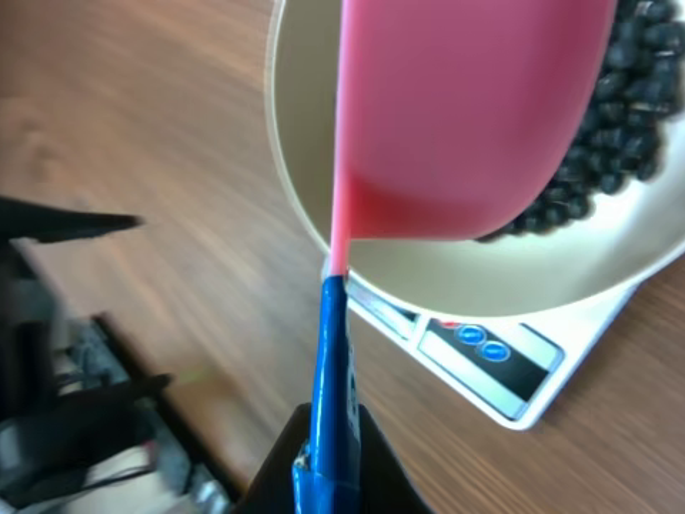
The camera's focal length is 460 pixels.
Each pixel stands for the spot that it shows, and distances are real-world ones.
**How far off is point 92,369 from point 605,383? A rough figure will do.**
Approx. 22 inches.

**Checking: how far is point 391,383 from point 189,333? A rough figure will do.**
Approx. 9 inches.

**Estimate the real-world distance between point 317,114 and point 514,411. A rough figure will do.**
Approx. 7 inches.

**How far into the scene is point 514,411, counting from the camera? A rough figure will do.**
Approx. 10 inches.

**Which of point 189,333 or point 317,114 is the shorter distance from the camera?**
Point 317,114.

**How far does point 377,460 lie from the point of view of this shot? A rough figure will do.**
Approx. 3 inches.

